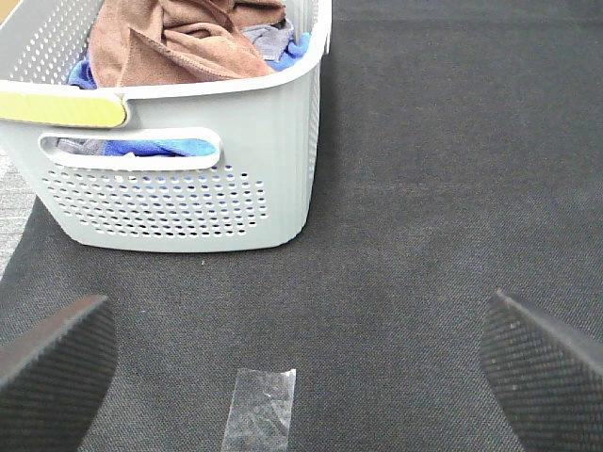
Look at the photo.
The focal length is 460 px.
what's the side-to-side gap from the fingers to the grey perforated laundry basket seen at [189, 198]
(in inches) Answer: Left 3.1 in.
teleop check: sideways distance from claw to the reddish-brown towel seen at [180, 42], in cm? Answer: Left 11.7 cm.
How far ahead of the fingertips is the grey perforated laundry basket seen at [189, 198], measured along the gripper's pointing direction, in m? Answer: 0.230 m.
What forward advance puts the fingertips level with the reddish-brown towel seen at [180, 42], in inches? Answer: 16.1 in.
